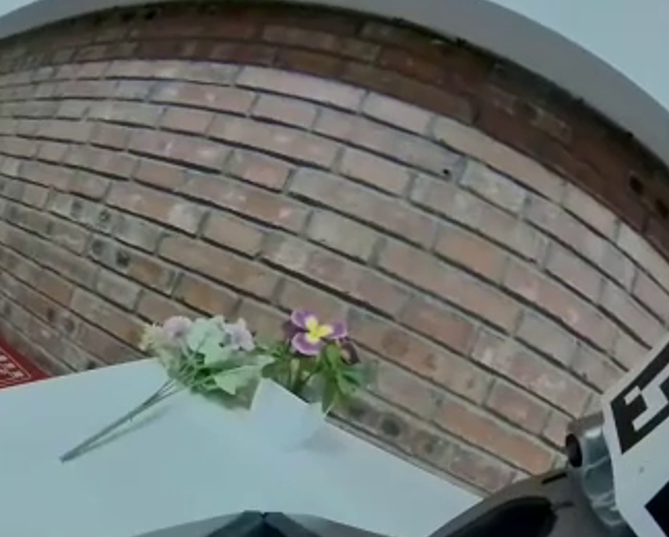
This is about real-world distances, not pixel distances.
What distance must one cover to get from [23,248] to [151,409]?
26.57 inches

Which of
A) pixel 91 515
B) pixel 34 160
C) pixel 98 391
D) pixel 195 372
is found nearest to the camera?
pixel 91 515

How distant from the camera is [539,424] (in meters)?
0.443

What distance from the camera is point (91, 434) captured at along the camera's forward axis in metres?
0.163

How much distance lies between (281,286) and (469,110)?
1.445 feet

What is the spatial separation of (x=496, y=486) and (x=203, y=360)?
1.671ft

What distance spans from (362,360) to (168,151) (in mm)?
521

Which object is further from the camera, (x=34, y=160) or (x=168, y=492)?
(x=34, y=160)

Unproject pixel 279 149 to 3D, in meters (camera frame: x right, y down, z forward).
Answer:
(-0.087, -0.206, 0.539)

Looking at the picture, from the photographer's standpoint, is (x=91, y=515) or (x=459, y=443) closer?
(x=91, y=515)

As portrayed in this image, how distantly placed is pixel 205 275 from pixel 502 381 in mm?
514

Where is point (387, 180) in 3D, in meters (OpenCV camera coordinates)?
(0.085, -0.140, 0.521)

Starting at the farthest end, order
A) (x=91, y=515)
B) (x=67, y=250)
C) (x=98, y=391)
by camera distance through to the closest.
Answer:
(x=67, y=250) > (x=98, y=391) > (x=91, y=515)

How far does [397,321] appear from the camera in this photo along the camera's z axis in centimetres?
48.0

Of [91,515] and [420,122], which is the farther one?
[420,122]

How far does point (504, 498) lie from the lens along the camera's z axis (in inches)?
6.01

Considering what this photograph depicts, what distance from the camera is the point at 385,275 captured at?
49.4cm

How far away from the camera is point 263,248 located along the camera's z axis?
508 millimetres

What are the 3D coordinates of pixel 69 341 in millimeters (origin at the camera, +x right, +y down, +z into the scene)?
(-553, 124, 494)

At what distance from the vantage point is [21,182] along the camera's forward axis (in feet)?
1.900

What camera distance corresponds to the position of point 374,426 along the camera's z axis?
0.450 meters

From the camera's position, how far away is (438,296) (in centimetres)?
48.5

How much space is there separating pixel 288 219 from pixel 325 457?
36.3cm
